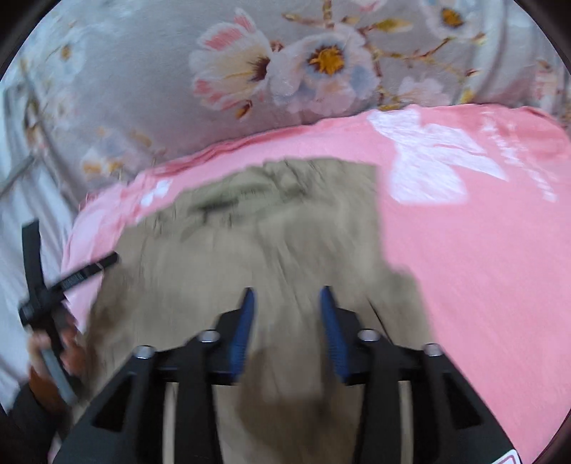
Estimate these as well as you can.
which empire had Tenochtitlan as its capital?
Tenochtitlan was the capital of the Aztec Empire.
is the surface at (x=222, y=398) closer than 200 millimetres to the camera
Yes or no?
Yes
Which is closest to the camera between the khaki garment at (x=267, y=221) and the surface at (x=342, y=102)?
The khaki garment at (x=267, y=221)
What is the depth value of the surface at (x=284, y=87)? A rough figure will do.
About 347 millimetres
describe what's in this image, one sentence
Black gripper fingers hover over an olive-brown garment lying on a pink surface, with floral fabric behind it and another dark gripper-like part at the left edge.
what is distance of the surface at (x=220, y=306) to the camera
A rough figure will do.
About 214 millimetres
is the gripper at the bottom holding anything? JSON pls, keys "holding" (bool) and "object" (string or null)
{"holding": false, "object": null}
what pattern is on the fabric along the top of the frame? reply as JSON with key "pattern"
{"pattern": "floral"}
